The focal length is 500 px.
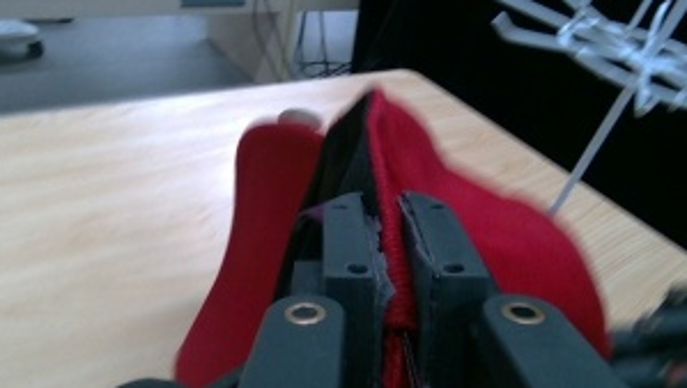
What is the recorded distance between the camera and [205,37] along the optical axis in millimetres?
2069

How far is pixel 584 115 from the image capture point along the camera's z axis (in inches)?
41.02

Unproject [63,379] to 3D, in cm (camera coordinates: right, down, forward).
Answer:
(-15.8, 10.5, 27.2)

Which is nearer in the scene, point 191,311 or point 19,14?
point 191,311

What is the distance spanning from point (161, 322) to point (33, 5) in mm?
1232

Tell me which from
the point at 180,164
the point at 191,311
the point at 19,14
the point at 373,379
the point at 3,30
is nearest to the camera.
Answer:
the point at 373,379

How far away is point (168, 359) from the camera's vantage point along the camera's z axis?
0.296 m

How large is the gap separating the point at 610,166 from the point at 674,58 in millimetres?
820

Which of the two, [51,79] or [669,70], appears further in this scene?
[51,79]

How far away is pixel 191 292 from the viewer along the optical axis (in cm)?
33.9

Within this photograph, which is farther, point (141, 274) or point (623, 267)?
point (623, 267)

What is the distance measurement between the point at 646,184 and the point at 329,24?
1.232 meters

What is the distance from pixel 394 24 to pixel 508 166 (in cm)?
92.3

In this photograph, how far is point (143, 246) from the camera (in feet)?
1.192

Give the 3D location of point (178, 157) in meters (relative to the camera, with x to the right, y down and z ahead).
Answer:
(-0.153, -0.034, 0.459)

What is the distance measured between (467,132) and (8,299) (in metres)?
0.506

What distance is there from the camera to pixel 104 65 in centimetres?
171.6

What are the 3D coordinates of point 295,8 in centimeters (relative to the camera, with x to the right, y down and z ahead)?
(-15.8, -60.2, 162.6)

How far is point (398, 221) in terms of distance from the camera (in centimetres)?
10.5

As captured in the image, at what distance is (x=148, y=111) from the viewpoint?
0.510m

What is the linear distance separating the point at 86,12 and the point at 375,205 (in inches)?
56.51

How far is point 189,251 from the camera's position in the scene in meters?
0.369

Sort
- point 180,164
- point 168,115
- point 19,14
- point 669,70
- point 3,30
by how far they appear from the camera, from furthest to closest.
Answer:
1. point 3,30
2. point 19,14
3. point 168,115
4. point 180,164
5. point 669,70
